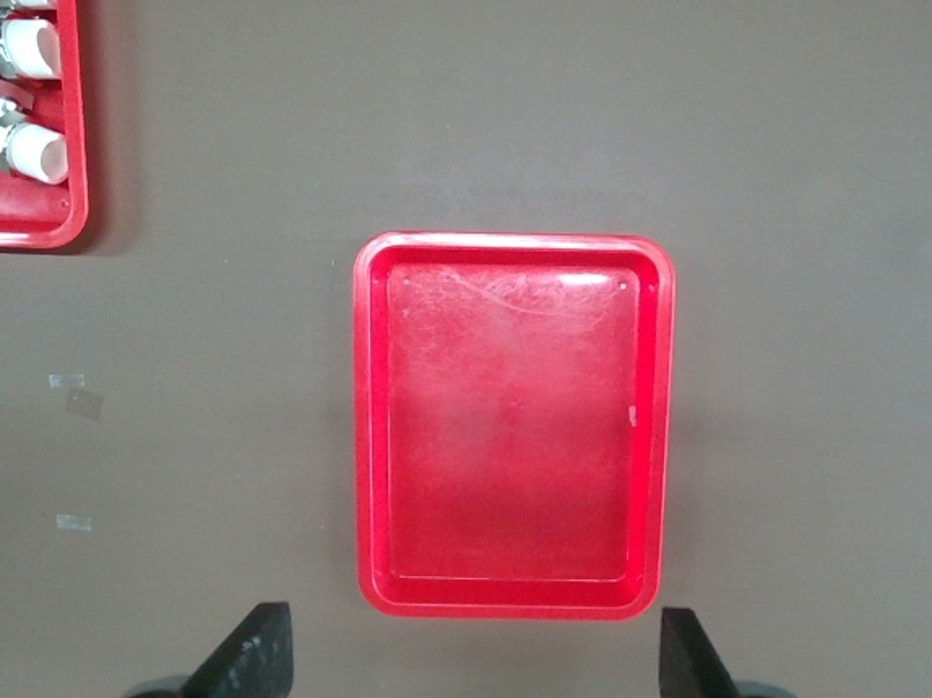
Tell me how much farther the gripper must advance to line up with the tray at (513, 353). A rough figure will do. 0.40 metres
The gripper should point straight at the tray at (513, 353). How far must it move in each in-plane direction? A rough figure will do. 0.01 metres to the right; 0.05 metres up
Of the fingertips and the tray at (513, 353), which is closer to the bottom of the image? the fingertips
